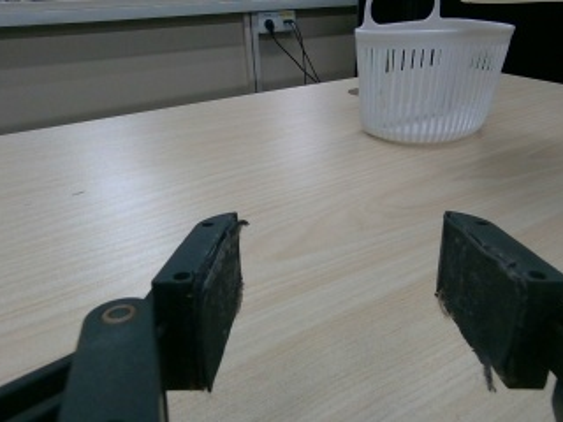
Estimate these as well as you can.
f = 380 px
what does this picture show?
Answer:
an open black gripper over a pale wooden-looking table with a white plastic basket near the back.
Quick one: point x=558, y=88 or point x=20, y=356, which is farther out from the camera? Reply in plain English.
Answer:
Between point x=20, y=356 and point x=558, y=88, the greater distance from the camera belongs to point x=558, y=88.
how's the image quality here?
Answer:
it's a bit soft and grainy, but the main things are easy to make out.
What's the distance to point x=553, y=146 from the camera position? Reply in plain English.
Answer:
Seen from the camera, point x=553, y=146 lies at a depth of 328 mm.
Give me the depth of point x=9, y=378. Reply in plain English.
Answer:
Measured from the camera, point x=9, y=378 is 153 mm away.
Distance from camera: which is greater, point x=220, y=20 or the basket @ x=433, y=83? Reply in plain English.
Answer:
Of point x=220, y=20 and the basket @ x=433, y=83, the one with the larger depth is point x=220, y=20.
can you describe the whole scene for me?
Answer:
a gripper with two dark, worn fingers is held open over a light wood-grain table. a white slatted plastic basket with a handle sits toward the back right. behind the table there's a greyish panel with a socket and some black cables plugged in.
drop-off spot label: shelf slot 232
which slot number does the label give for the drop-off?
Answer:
slot 232
